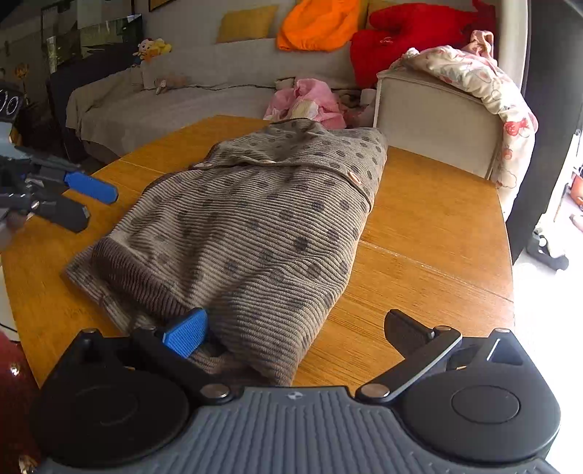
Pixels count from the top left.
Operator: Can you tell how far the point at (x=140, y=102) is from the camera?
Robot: Roughly 1169 millimetres.
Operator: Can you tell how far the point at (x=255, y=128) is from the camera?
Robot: Roughly 476 millimetres.
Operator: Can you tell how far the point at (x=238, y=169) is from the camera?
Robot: Roughly 258 millimetres.
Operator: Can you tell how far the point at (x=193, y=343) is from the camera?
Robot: Roughly 109 millimetres.
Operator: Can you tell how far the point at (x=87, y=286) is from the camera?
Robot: Roughly 173 millimetres.
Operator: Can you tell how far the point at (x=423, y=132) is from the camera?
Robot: Roughly 418 millimetres.
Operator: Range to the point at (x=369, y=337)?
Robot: Roughly 169 millimetres.
